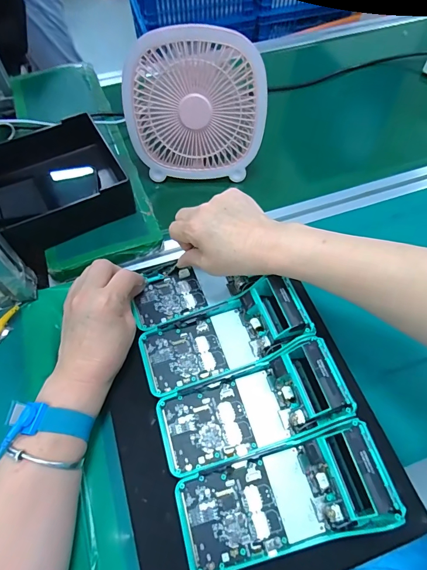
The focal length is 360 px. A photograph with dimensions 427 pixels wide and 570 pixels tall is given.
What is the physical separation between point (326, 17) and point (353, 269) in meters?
1.816

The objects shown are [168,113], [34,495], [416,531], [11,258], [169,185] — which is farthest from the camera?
[169,185]

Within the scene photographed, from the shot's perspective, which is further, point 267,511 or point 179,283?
point 179,283

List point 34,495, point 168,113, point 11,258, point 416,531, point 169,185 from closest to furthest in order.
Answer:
point 34,495 → point 416,531 → point 11,258 → point 168,113 → point 169,185

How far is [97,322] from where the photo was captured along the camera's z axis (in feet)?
1.091

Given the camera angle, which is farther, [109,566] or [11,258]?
[11,258]

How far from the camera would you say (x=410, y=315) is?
28.8 cm

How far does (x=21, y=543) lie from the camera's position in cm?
26.5

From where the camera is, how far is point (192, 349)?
0.385 m

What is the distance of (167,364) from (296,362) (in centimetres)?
13.2

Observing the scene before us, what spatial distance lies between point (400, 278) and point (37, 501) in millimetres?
338

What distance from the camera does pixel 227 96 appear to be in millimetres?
472

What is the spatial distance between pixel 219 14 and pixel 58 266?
1.499 m

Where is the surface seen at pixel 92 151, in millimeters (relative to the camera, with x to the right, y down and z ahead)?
(-187, -206, 555)

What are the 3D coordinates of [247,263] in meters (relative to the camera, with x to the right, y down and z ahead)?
(0.033, -0.021, 0.348)

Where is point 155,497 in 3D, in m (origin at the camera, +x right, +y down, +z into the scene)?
(-0.052, 0.193, 0.327)

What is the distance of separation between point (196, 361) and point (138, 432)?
0.089 metres

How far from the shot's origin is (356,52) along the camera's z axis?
33.77 inches

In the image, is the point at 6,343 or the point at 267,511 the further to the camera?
the point at 6,343

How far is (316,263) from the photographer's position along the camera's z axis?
319mm

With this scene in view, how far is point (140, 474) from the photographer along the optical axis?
1.099 feet

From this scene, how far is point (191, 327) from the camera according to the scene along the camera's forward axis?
0.398 meters

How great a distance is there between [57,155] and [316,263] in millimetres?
427
